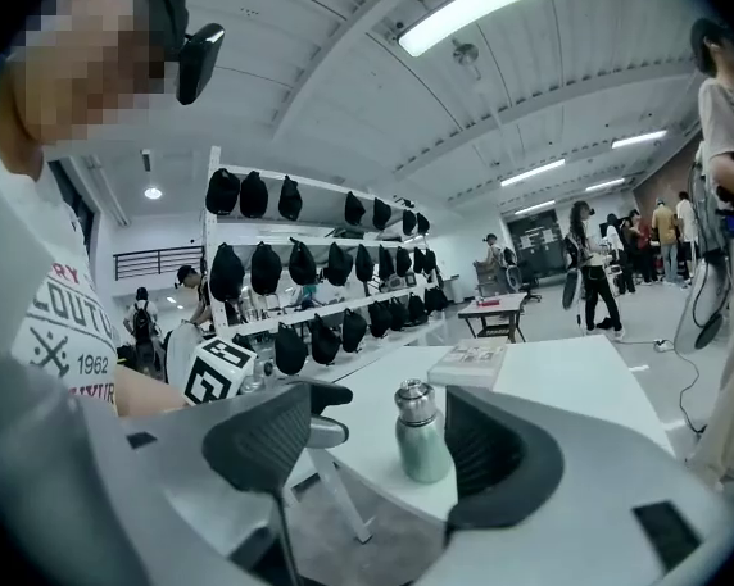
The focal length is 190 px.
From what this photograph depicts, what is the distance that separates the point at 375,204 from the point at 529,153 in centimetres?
340.3

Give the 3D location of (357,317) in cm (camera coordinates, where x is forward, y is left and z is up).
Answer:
(115.7, 5.8, -14.7)

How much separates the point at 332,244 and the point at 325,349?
625 mm

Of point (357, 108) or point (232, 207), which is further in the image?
point (357, 108)

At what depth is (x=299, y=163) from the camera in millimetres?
2167

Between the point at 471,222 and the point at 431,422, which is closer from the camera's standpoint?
the point at 431,422

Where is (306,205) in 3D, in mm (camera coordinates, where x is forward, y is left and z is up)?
(1389, 474, 670)

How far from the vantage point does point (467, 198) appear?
3.859 meters

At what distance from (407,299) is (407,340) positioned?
39.3 cm

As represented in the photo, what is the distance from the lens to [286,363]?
33.52 inches

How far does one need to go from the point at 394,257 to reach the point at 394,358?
1115mm

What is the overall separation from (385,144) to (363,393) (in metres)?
2.746

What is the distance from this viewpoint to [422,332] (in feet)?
5.596

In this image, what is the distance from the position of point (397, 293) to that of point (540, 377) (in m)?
1.257

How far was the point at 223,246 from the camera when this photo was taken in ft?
2.412

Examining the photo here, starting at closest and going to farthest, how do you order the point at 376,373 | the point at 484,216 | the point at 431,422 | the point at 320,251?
the point at 431,422
the point at 376,373
the point at 320,251
the point at 484,216

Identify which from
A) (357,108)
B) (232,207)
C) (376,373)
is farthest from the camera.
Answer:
(357,108)

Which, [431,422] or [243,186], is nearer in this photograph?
[431,422]

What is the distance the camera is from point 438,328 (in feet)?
6.763

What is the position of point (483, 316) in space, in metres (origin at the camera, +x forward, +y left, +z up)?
(1.706, -1.129, -0.230)

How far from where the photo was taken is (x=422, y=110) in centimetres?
162.5

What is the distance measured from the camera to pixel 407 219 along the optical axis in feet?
5.890

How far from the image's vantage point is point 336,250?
1.145 metres
